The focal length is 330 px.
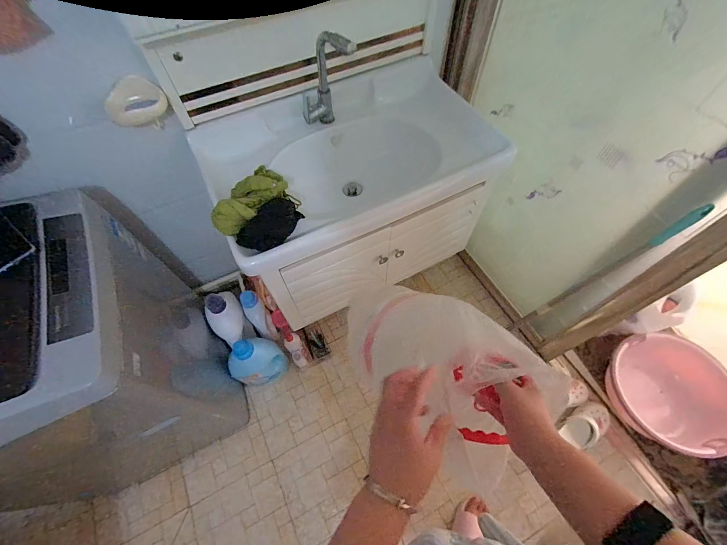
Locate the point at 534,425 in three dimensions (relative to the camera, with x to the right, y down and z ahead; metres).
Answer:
(0.193, 0.174, 0.371)

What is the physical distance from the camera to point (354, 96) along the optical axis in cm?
106.5

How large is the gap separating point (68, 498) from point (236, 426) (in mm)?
540

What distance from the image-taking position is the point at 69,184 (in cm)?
85.1

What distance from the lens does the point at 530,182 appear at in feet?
3.425

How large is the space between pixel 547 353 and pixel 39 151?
1706 millimetres

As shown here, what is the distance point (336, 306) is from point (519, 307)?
0.760 m

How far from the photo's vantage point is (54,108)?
30.66 inches

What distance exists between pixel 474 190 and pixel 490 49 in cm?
40.7

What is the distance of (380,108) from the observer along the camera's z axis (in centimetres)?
107.9

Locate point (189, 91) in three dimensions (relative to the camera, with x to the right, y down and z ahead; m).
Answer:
(-0.430, -0.446, 0.808)

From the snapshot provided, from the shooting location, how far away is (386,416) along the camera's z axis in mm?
348

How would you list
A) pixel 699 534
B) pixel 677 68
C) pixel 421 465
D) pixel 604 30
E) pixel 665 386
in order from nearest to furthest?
pixel 421 465 → pixel 677 68 → pixel 604 30 → pixel 699 534 → pixel 665 386

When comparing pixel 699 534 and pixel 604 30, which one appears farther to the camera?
pixel 699 534

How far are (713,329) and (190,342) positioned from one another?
86.70 inches

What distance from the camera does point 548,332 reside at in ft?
4.102

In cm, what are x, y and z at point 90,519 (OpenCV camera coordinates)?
(-89.7, 81.4, 107.5)

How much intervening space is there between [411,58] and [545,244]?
758 mm

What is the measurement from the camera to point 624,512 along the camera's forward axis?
29.8 cm

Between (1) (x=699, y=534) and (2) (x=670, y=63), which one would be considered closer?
(2) (x=670, y=63)

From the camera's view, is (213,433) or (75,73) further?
(213,433)

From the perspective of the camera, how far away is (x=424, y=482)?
1.034 ft

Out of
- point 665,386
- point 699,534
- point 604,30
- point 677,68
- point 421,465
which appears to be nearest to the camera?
point 421,465
